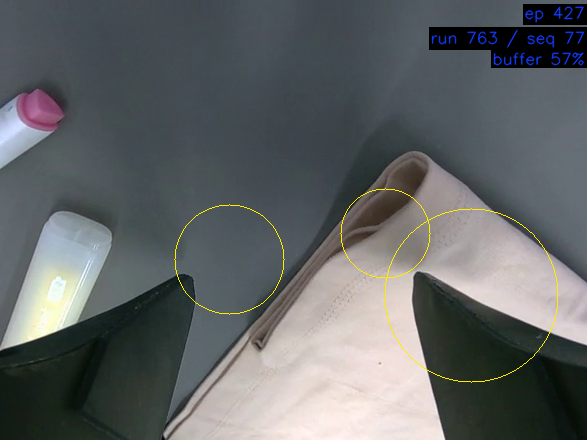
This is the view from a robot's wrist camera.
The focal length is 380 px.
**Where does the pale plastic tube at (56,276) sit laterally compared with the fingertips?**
9.2 cm to the left

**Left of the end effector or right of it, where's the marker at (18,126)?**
Left

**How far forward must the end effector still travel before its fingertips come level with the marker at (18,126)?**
1.6 cm

